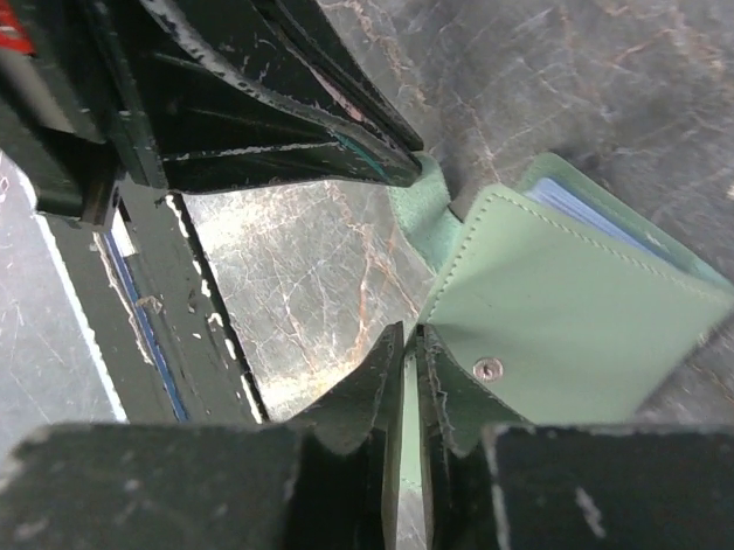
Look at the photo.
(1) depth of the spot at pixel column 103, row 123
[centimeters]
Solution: 11 cm
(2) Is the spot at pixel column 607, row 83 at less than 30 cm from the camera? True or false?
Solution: true
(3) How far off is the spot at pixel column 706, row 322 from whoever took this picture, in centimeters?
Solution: 13 cm
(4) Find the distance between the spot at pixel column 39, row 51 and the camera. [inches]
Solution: 3 in
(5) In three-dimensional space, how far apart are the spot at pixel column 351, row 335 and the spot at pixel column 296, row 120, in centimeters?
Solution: 11 cm
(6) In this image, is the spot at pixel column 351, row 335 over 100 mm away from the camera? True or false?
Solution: true
